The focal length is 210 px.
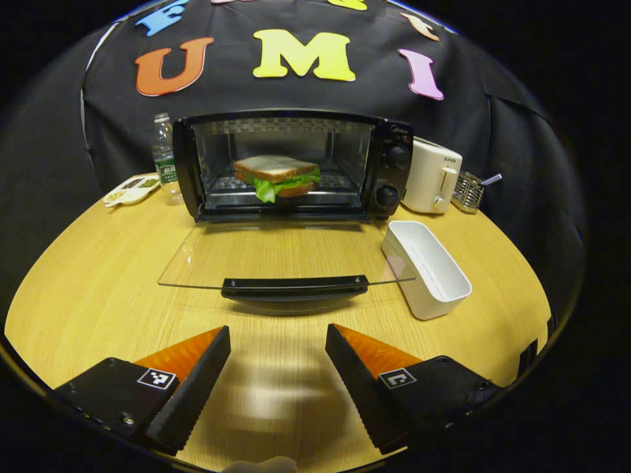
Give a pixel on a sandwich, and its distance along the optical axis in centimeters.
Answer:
[277,176], 28.7 centimeters

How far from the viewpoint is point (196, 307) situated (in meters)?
0.196

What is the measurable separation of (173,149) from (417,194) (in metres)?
0.429

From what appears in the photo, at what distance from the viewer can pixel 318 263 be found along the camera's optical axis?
10.81 inches

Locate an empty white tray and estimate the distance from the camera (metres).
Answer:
(428,268), 0.267 metres

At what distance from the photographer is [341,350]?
0.116 metres

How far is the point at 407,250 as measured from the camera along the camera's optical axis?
0.232 m

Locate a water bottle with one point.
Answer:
[165,154]

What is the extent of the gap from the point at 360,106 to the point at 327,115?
503 millimetres

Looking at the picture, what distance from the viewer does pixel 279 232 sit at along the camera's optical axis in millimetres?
320

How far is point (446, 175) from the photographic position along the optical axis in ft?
1.087

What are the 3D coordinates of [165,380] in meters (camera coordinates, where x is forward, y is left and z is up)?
(0.051, 0.060, -0.071)

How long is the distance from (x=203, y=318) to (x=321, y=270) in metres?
0.157

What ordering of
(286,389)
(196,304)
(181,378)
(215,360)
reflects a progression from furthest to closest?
(196,304), (286,389), (215,360), (181,378)

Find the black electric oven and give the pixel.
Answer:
(388, 164)

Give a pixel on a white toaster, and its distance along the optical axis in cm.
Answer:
(432, 176), 34.5 cm

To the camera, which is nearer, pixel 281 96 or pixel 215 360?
pixel 215 360

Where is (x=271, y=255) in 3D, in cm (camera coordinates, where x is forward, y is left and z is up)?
(27.7, 5.8, -3.0)

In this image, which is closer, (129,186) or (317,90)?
(129,186)

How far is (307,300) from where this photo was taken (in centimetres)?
19.4

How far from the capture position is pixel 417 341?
18.6 centimetres

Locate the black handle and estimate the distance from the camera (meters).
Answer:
(294, 288), 0.185 meters

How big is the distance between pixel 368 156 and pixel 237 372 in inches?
13.34
